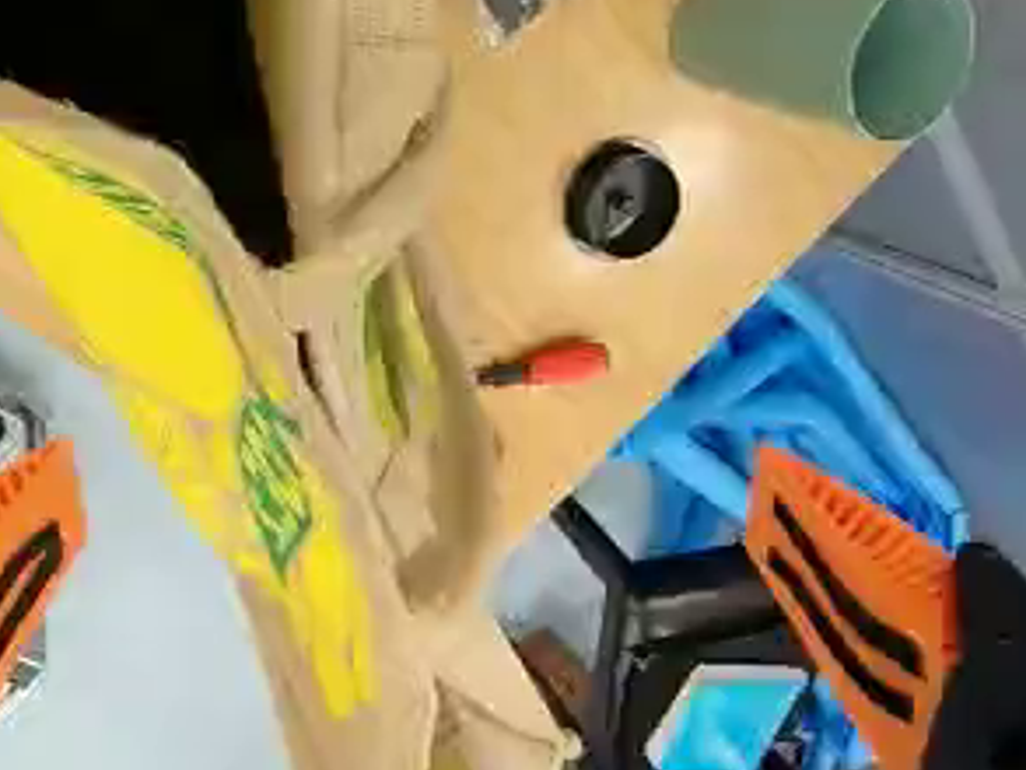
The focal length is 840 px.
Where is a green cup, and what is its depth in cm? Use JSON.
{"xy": [775, 40], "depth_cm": 47.9}
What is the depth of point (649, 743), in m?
1.214
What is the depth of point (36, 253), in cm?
42.5
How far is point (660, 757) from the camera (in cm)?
122.4
